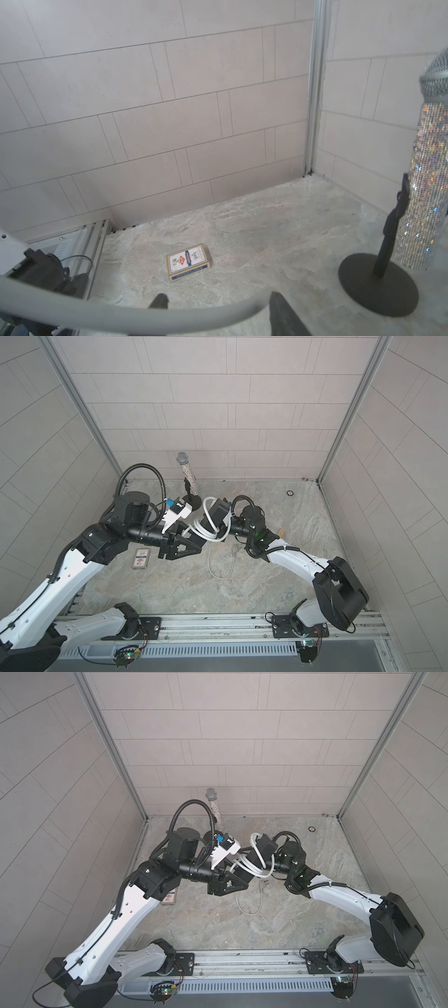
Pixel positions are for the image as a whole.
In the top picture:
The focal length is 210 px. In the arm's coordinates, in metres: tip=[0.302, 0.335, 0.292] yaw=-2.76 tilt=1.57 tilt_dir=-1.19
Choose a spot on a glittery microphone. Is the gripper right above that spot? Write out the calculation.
Glittery microphone: at (442, 164)
Going straight down, the gripper lands at: (220, 302)
Gap right in the picture ~ 0.231 m
Gap up in the picture ~ 0.140 m
Picture right, in the arm's axes = (cos(yaw), sin(yaw)) = (cos(-2.76), sin(-2.76)) = (-0.928, -0.372)
Picture up, in the arm's axes = (-sin(yaw), cos(yaw)) = (0.372, -0.928)
Move = gap right * picture right + gap up * picture up = 0.231 * (-0.928, -0.372) + 0.140 * (0.372, -0.928) = (-0.162, -0.216) m
Goal = tip + move = (0.302, 0.335) + (-0.162, -0.216) = (0.140, 0.119) m
Length of the move = sqrt((-0.162)**2 + (-0.216)**2) = 0.270 m
Lined up (within 0.02 m)? 0.270 >= 0.02, so no
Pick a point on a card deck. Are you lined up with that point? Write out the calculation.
Card deck: at (189, 262)
Going straight down, the gripper lands at: (220, 302)
Gap right in the picture ~ -0.102 m
Gap up in the picture ~ 0.277 m
Picture right, in the arm's axes = (cos(yaw), sin(yaw)) = (cos(-2.76), sin(-2.76)) = (-0.928, -0.372)
Picture up, in the arm's axes = (-sin(yaw), cos(yaw)) = (0.372, -0.928)
Move = gap right * picture right + gap up * picture up = -0.102 * (-0.928, -0.372) + 0.277 * (0.372, -0.928) = (0.198, -0.219) m
Goal = tip + move = (0.302, 0.335) + (0.198, -0.219) = (0.500, 0.116) m
Length of the move = sqrt(0.198**2 + (-0.219)**2) = 0.295 m
Lined up (within 0.02 m)? 0.295 >= 0.02, so no
